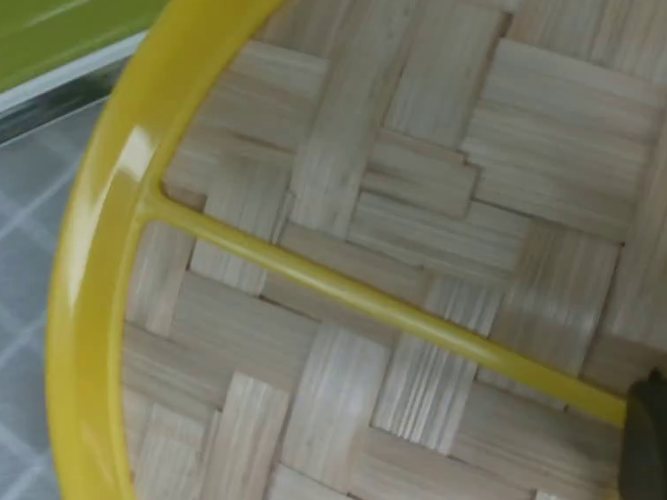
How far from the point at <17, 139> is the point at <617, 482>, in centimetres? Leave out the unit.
40.8

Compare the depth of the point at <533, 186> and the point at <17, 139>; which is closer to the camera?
point at <533, 186>

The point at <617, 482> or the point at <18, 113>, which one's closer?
point at <617, 482>

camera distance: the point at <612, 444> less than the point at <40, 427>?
Yes

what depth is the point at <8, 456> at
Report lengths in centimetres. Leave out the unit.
41.5

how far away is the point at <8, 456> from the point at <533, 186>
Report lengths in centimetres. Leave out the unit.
37.2

